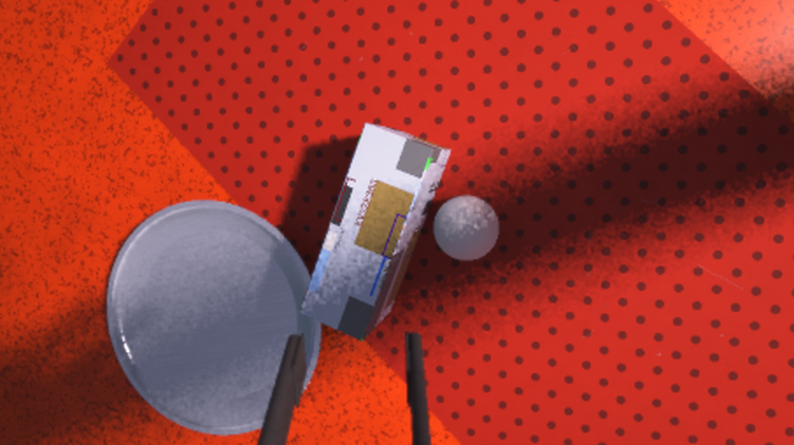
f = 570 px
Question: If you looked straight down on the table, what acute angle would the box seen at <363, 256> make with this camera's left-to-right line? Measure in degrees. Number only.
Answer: 70

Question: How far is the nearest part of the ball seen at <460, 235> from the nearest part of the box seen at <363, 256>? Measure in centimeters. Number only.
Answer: 0.9

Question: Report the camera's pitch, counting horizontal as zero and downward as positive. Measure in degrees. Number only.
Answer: 75

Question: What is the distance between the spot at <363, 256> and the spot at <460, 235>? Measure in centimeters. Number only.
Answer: 6.2

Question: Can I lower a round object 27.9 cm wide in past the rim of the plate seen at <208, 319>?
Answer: Nope

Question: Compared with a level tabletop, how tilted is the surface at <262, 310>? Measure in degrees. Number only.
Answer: 0

